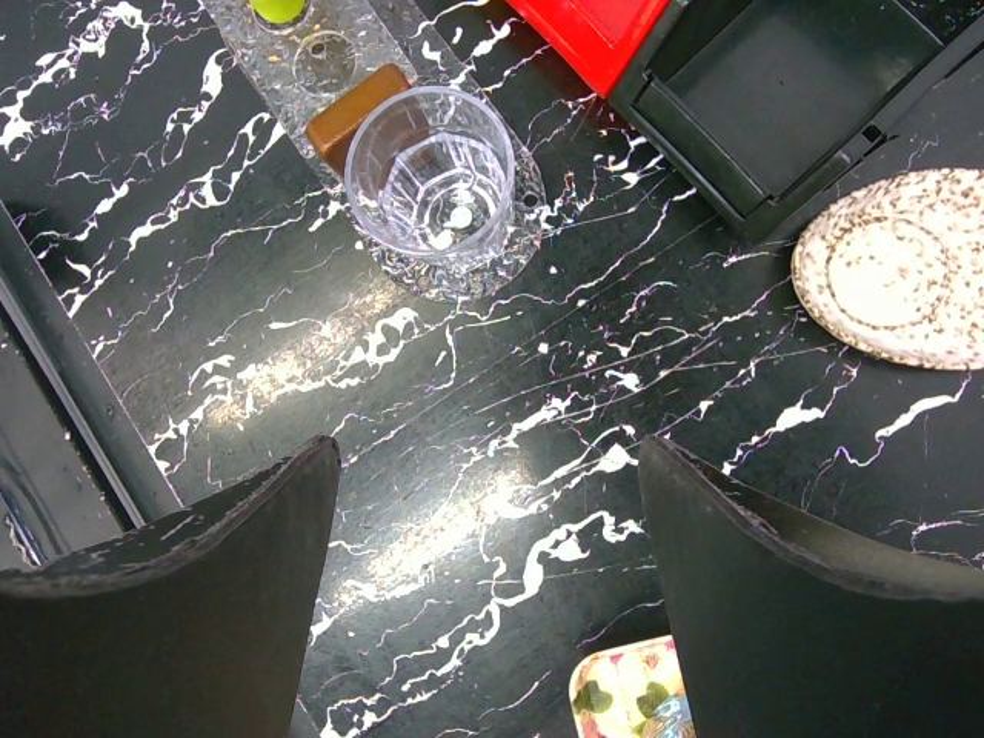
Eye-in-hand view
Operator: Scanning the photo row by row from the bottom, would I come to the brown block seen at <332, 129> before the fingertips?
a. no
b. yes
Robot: a
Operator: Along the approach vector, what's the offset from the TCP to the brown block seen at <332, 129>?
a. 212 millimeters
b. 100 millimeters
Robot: a
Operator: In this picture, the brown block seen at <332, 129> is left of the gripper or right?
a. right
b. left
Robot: b
